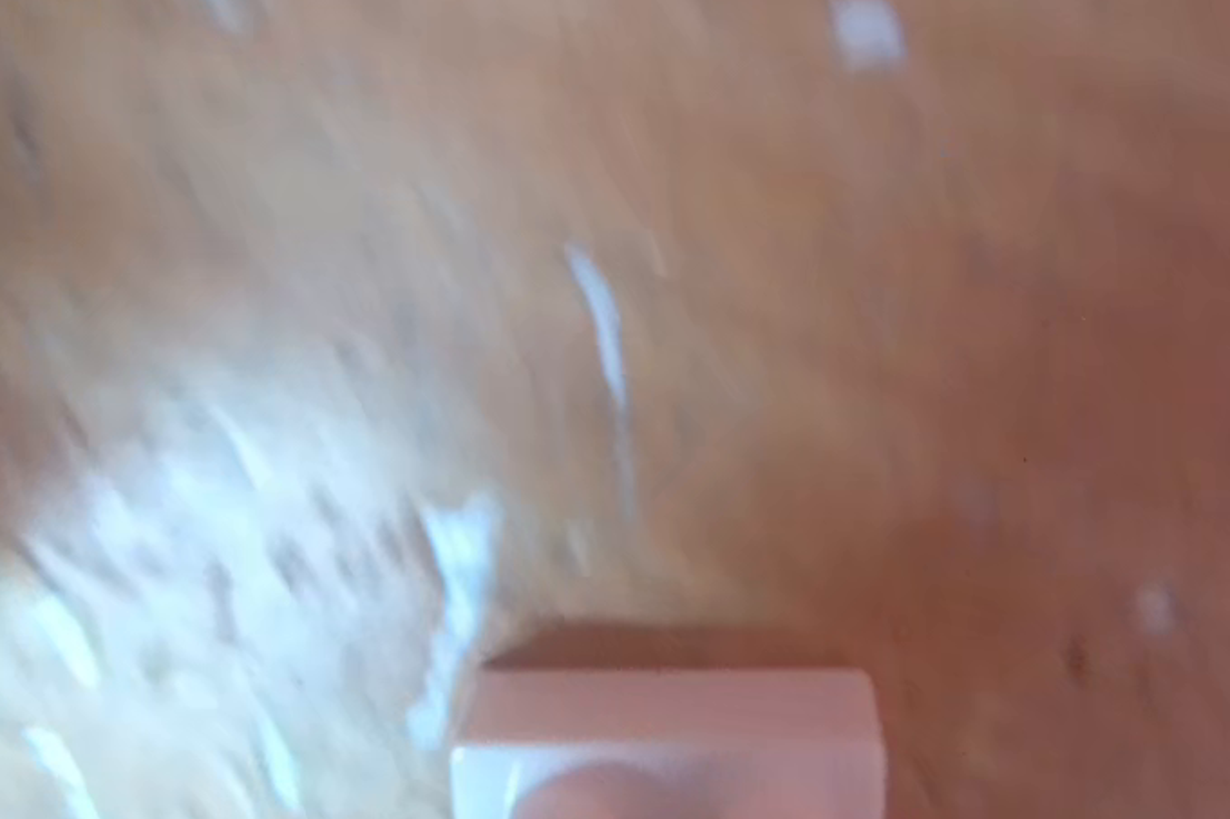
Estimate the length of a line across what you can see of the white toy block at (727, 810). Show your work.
True span ≈ 3.2 cm
Endpoints: (454, 810), (883, 810)
Span in pixels = 883 - 454 = 429 px
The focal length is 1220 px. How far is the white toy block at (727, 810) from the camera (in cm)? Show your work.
Depth = focal length * true span / span in pixels = 1220 * 3.2 / 429 = 9.1 cm
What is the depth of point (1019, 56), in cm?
8.1
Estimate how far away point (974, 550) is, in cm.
9.3
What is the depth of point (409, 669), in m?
0.10
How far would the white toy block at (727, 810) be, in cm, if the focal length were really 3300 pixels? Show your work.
Depth = focal length * true span / span in pixels = 3300 * 3.2 / 429 = 24.6 cm
